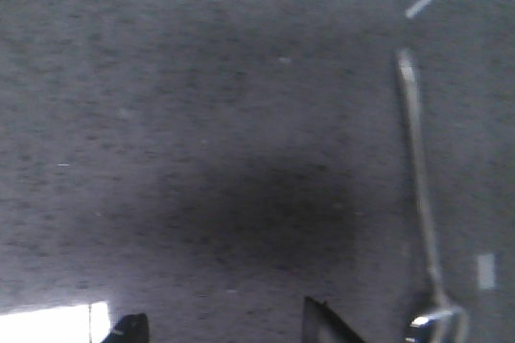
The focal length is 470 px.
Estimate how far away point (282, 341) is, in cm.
25.3
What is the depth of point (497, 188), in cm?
27.1
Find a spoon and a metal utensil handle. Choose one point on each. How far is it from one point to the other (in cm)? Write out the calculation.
Spoon: at (436, 334), depth ≈ 26.4 cm
Metal utensil handle: at (407, 64), depth ≈ 26.1 cm
Difference in the image plane ≈ 15.0 cm
Depth difference = 26.4 - 26.1 = 0.3 cm
Total distance = √(difference in the image plane² + depth difference²) = √(15.0² + 0.3²) = 15.0 cm
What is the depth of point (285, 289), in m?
0.253
